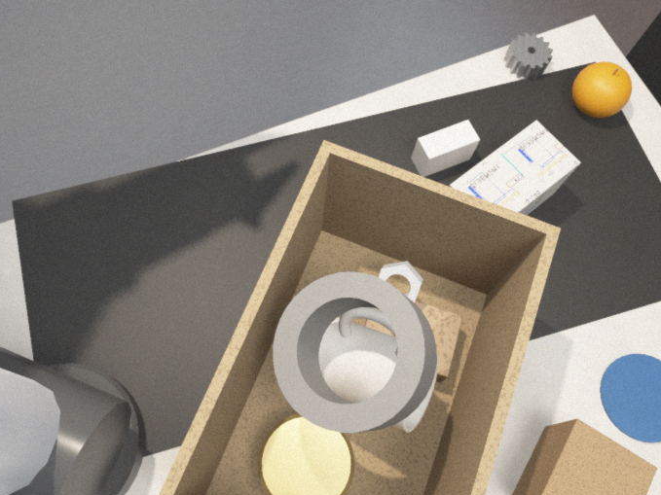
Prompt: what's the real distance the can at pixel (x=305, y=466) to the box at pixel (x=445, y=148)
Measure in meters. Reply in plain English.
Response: Somewhere around 0.345 meters.

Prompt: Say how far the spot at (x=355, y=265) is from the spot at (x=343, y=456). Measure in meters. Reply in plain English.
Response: Somewhere around 0.192 meters.

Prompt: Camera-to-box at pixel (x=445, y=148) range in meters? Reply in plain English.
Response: It's roughly 0.665 meters from the lens.

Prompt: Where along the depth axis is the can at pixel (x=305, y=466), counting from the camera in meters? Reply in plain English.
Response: 0.553 meters.

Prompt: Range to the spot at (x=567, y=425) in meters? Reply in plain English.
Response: Roughly 0.559 meters.

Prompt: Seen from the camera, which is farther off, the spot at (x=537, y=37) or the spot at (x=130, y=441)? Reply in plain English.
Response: The spot at (x=537, y=37), by depth.

